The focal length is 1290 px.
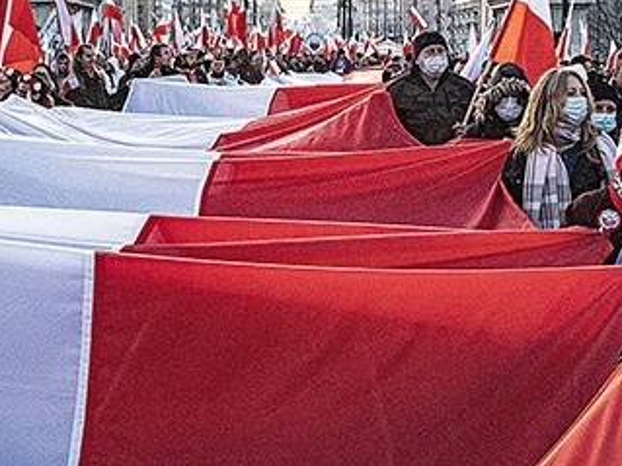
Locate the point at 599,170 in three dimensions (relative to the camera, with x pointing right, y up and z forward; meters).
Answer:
(1.53, 0.33, 6.81)

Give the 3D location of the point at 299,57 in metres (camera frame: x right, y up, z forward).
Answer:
(-0.39, 5.92, 43.17)

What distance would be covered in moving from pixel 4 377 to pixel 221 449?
0.73 meters

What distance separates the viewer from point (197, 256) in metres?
4.64

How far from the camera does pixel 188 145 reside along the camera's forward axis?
10.5 m

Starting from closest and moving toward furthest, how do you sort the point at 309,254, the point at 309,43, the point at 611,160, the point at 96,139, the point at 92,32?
the point at 309,254, the point at 611,160, the point at 96,139, the point at 92,32, the point at 309,43

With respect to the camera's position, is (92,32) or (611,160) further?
(92,32)

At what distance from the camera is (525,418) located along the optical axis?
4.15 meters

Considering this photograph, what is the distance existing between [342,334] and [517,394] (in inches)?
23.6

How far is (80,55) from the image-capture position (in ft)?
48.8

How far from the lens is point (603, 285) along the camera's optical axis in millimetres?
4382

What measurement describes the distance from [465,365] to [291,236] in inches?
50.5

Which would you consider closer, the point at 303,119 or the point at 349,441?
the point at 349,441

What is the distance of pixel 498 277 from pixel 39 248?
1566 millimetres

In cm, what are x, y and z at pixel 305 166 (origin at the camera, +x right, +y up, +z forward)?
(-3, 39, 749)

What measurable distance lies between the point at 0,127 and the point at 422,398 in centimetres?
601

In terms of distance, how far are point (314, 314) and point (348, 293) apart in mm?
145

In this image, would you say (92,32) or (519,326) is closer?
(519,326)

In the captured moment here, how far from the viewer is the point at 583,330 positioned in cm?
431

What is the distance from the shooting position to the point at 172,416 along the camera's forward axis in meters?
4.03

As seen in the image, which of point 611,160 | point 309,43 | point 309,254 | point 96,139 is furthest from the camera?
point 309,43

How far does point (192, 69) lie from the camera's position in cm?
2046

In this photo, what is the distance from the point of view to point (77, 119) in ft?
36.2
